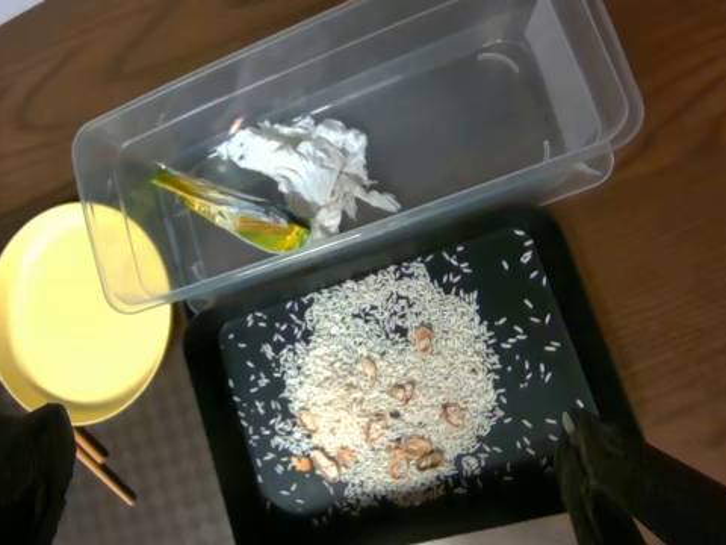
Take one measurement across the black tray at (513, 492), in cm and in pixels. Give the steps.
Real size ≈ 28.6 cm
Edge pixels: (212, 451), (601, 339)
Size in pixels = √((601 − 212)² + (451 − 339)²) = 405 px
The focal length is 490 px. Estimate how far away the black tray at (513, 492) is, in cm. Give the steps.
Distance = focal length × real size / size in pixels = 490 × 28.6 / 405 = 34.6 cm
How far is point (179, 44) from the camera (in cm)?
42.6
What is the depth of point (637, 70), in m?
0.332
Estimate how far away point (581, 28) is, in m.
0.323
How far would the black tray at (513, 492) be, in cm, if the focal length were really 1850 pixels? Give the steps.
Distance = focal length × real size / size in pixels = 1850 × 28.6 / 405 = 130.6 cm
